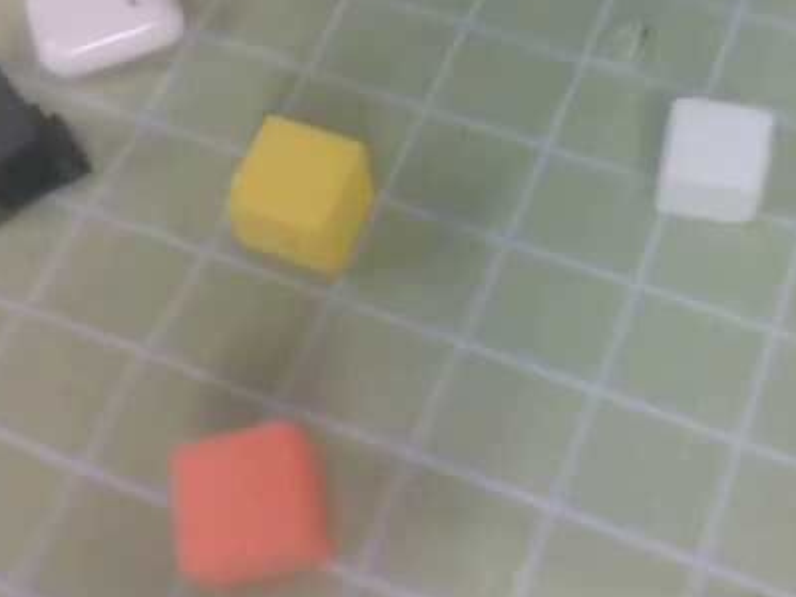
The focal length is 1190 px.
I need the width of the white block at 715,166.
Around 1.4 in, I'd say.
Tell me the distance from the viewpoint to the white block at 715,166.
That's 16.3 in.
